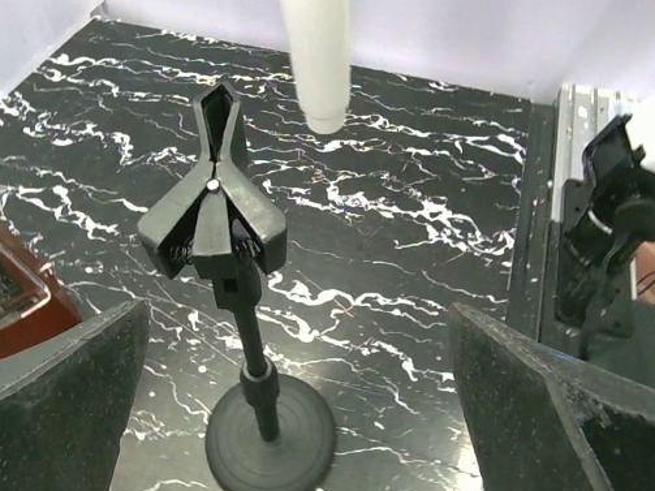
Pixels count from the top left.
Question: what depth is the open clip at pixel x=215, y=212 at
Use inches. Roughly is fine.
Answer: About 7 inches from the camera.

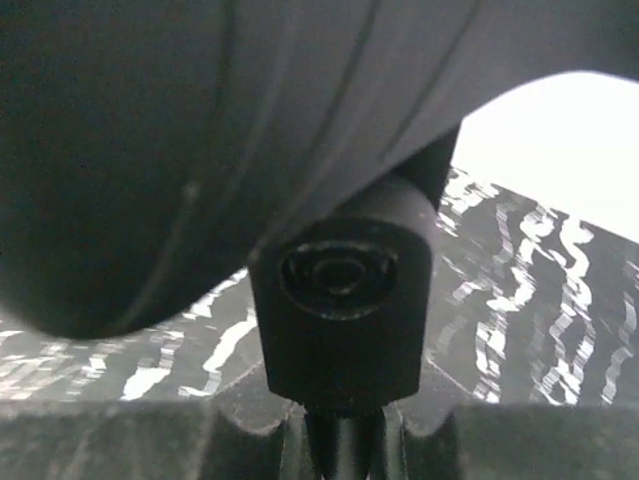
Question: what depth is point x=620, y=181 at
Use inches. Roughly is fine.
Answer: About 19 inches from the camera.

